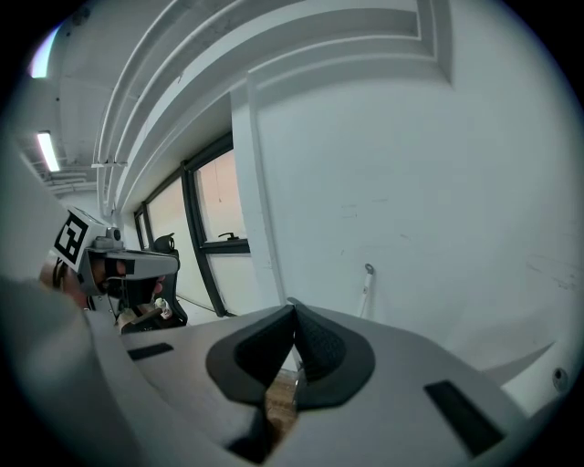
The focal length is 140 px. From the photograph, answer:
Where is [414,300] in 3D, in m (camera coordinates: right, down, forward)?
(0.513, 0.272, 0.448)

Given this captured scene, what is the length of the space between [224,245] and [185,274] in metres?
1.07

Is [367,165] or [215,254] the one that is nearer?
[367,165]

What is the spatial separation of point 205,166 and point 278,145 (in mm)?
931

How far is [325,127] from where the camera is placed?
44.0cm

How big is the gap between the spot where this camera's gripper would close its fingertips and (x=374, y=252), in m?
0.49

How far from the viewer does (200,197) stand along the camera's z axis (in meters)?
1.15

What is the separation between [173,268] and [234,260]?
1.05m

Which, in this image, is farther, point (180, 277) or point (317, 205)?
point (180, 277)

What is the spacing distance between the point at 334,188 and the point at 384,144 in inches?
9.82

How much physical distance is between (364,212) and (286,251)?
1.188 ft

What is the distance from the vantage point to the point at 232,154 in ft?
2.98

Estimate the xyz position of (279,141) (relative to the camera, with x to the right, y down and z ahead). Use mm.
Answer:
(-65, -403, 512)

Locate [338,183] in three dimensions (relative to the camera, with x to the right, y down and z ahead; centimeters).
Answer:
(16.2, -19.7, 47.7)

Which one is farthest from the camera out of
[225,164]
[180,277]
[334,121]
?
[180,277]

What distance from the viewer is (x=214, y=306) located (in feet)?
4.34

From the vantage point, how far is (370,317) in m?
0.54

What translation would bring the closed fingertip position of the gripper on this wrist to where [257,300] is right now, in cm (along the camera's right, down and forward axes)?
(-32.6, 51.7, 104.3)

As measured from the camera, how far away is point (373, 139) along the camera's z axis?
394mm

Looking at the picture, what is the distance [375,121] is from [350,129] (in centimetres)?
10.0

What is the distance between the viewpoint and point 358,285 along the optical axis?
52.9cm

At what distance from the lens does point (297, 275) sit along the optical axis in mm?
617

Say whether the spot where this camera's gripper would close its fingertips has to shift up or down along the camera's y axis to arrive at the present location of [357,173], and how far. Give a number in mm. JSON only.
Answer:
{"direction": "up", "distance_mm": 281}

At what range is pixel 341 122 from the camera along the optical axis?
16.39 inches

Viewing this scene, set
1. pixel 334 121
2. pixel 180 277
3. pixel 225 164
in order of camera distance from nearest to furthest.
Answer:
pixel 334 121 < pixel 225 164 < pixel 180 277

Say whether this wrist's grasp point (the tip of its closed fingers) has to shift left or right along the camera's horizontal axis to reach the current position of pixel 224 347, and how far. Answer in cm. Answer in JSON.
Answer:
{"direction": "left", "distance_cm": 2.3}

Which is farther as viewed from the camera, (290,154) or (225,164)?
(225,164)
